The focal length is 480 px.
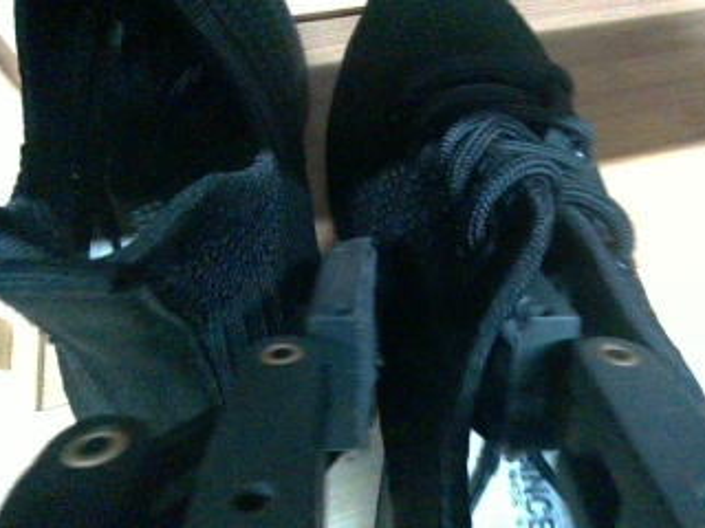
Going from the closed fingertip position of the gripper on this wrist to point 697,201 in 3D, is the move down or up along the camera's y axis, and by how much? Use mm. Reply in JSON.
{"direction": "up", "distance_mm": 38}

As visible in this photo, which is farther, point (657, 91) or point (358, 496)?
point (657, 91)

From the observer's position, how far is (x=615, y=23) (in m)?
0.273

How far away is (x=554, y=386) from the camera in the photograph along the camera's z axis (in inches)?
3.08

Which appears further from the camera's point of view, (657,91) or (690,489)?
(657,91)

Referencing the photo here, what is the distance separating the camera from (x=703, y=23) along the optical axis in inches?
10.78

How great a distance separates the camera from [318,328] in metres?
0.078

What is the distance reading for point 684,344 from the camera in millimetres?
190

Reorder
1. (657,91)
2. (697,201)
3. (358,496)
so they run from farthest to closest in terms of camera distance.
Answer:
(657,91), (697,201), (358,496)

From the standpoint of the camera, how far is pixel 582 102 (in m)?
0.246

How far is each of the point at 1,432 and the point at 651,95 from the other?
0.327m

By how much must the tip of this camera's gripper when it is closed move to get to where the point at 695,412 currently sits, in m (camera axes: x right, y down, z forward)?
(0.028, 0.011, -0.055)

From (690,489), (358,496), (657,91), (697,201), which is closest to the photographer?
(690,489)

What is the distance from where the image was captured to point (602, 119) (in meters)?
0.240

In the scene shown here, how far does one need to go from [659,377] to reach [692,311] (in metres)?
0.166

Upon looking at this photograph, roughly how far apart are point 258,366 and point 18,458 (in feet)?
0.477

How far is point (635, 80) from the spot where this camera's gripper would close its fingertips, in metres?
0.226

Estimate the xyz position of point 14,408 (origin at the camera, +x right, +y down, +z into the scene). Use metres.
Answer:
(-0.118, 0.051, 0.172)

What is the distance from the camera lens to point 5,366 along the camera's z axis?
177 millimetres

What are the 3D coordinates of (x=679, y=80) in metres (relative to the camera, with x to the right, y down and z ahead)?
(0.181, -0.102, 0.253)

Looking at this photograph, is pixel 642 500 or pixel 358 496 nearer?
pixel 642 500

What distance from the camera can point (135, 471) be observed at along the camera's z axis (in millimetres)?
55

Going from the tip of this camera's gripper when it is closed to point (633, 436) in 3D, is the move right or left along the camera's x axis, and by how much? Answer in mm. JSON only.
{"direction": "right", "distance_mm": 18}

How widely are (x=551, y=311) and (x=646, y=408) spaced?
0.023 m

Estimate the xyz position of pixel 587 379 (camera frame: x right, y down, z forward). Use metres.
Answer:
(0.033, 0.017, 0.066)

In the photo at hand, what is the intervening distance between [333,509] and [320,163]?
0.146m

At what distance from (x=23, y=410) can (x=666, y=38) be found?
1.190ft
